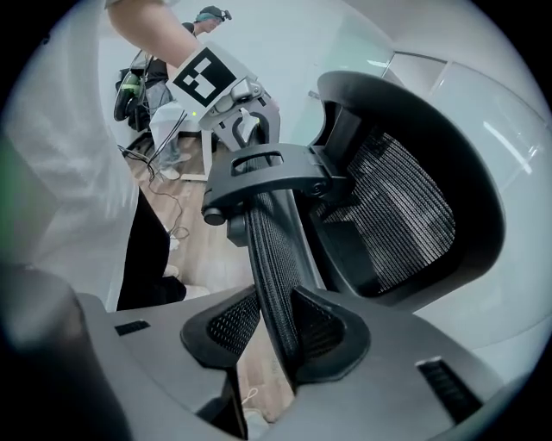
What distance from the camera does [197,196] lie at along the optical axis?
997mm

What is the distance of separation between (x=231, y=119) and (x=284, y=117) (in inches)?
70.38

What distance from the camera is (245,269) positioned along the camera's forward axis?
2.754ft

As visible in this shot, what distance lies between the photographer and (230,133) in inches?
6.90

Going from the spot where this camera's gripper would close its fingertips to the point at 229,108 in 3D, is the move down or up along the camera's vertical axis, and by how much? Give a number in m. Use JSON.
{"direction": "up", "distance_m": 0.204}

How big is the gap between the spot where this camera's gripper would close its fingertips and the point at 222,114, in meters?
0.21

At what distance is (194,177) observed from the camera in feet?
3.45

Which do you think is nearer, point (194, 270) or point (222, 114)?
point (222, 114)

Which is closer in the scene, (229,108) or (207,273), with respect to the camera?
(229,108)

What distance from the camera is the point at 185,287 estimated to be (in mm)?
614

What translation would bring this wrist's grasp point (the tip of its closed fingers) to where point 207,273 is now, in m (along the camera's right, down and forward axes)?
(-0.445, 0.302, 0.642)

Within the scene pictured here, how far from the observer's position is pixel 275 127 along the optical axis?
0.18m

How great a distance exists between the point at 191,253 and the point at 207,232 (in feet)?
0.61

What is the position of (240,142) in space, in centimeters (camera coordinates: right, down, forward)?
(-6.2, -12.7, 19.5)

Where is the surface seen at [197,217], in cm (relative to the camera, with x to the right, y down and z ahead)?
(-60.9, -1.0, 91.0)

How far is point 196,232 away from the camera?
0.85m

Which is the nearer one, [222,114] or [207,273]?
[222,114]

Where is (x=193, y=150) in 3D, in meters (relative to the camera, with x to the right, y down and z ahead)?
(-1.001, -0.822, 1.299)

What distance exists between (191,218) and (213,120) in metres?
0.94

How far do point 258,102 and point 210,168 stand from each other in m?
1.02

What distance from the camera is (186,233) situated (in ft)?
2.70

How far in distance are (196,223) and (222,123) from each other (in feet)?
2.99

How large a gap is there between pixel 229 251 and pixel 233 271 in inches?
5.74

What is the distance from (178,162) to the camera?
1.14m
